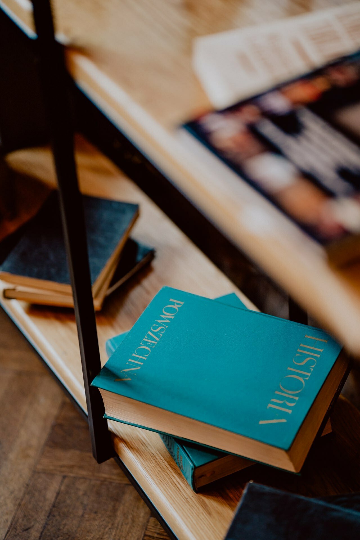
Seen from the camera, the turquoise book at [224, 377] lies at a depth of 26.8 inches.
From the lens, the spot at pixel [134, 277] is about 38.1 inches away.
The spot at pixel [107, 410] has a depth from the camera of 28.6 inches.
Comparing the spot at pixel [72, 51] and the spot at pixel [197, 144], the more distant object is the spot at pixel [72, 51].
A string stretched from the turquoise book at [224, 377] to the spot at pixel [72, 51] would measure 13.1 inches.
